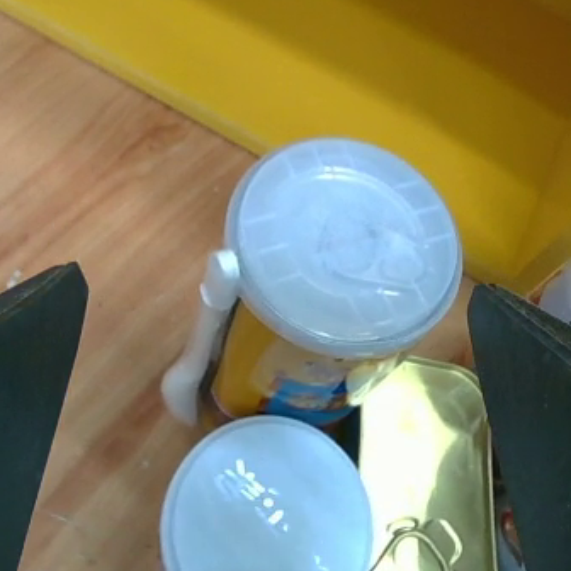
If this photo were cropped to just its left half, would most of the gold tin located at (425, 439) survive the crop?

No.

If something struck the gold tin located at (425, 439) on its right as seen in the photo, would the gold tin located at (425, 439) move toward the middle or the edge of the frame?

The middle.

